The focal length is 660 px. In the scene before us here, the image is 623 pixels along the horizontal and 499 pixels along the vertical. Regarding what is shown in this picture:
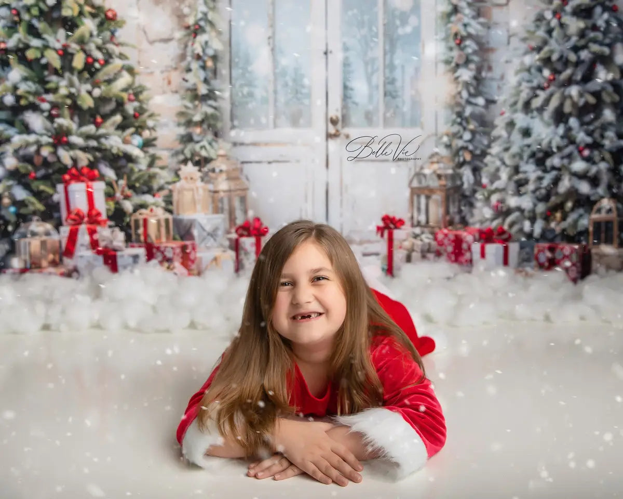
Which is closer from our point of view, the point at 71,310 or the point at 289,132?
the point at 71,310

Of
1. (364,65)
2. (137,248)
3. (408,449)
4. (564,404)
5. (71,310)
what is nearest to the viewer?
(408,449)

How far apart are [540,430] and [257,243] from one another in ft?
7.55

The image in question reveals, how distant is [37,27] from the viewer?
3.53 meters

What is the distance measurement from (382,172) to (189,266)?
1440 millimetres

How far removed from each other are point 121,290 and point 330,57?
2164 millimetres

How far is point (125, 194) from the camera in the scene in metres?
3.78

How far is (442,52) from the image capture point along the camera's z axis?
416 centimetres

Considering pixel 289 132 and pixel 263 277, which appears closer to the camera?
pixel 263 277

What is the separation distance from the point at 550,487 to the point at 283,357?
21.5 inches

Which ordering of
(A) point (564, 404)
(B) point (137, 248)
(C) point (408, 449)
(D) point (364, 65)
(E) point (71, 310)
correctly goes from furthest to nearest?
(D) point (364, 65)
(B) point (137, 248)
(E) point (71, 310)
(A) point (564, 404)
(C) point (408, 449)

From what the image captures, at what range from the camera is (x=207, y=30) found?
13.5ft

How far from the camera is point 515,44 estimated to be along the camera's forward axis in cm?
420

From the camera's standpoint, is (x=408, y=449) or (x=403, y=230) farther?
(x=403, y=230)

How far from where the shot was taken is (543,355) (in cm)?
215

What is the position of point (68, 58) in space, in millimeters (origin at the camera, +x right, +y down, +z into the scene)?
(-1330, -1042, 3637)

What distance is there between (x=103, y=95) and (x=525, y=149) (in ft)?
7.72

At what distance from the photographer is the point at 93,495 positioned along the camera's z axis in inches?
46.1

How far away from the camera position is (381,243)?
4.17m

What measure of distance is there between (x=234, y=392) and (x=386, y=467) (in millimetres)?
319

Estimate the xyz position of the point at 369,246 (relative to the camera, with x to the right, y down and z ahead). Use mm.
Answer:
(365, -21, 4188)

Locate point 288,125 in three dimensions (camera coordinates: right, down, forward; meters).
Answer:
(-0.15, -0.81, 4.31)

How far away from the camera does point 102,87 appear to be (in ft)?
12.0
